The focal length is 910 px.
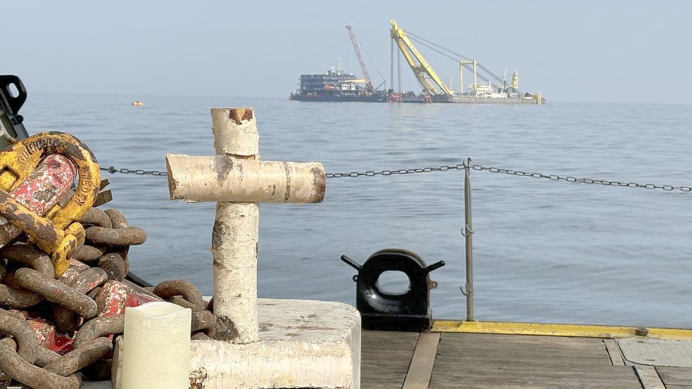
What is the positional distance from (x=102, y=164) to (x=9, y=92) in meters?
17.9

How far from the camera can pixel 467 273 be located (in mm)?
5191

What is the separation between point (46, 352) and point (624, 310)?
11.4 meters

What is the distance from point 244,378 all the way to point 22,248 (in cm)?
76

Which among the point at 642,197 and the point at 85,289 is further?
the point at 642,197

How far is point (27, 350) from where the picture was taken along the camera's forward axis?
2.52 m

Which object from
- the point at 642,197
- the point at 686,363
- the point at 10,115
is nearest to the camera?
the point at 686,363

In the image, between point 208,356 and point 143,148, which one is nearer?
point 208,356

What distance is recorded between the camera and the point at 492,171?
5.48m

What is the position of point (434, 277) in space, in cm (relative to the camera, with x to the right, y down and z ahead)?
(136, 127, 1389)

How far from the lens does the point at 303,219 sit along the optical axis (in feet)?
64.6

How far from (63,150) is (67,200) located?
6.3 inches

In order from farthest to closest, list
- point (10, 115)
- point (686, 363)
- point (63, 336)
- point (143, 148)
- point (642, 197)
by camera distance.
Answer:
point (143, 148) > point (642, 197) > point (10, 115) > point (686, 363) > point (63, 336)

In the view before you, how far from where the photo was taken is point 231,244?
254cm

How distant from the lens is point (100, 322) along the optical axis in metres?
2.67

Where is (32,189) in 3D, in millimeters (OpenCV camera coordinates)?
(-915, -14, 2648)

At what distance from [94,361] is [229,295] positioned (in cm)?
42

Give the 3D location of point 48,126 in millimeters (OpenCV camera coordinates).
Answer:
(-12776, -2930, 39000)

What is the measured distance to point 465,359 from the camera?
14.3 ft

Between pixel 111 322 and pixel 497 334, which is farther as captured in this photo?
pixel 497 334

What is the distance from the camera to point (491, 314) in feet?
40.4

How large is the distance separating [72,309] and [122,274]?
1.38 feet

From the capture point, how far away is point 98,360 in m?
2.63
